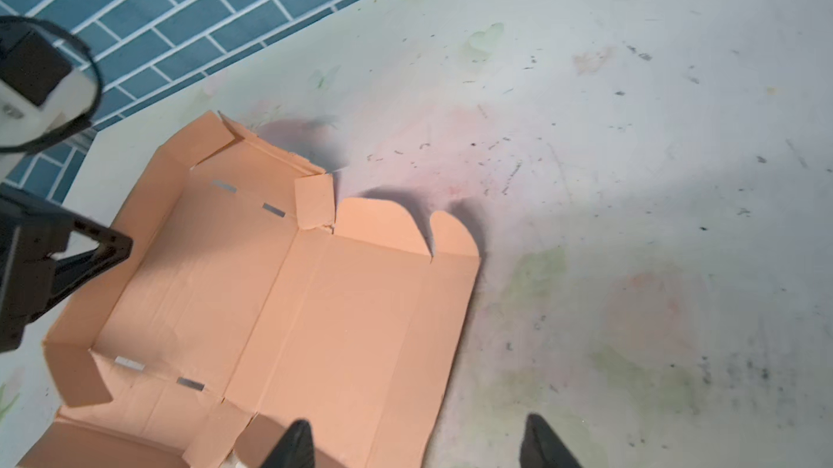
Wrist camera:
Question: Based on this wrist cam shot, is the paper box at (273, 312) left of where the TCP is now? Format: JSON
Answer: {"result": true}

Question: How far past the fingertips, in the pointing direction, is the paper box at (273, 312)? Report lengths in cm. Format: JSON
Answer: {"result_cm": 20.3}

